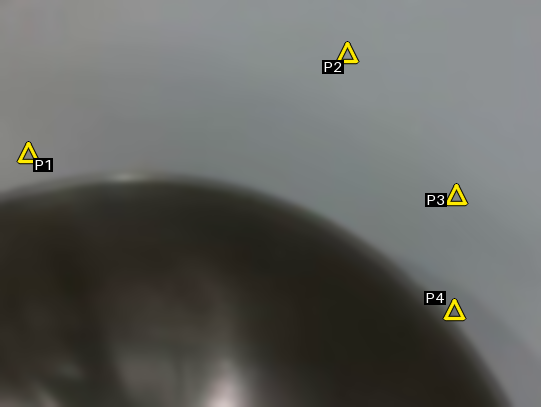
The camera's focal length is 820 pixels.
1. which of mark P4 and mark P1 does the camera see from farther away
mark P1
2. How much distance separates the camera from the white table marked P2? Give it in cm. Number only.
35.6
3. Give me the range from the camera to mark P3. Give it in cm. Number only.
31.8
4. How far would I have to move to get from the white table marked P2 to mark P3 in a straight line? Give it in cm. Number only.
8.3
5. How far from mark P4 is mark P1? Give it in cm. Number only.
18.2
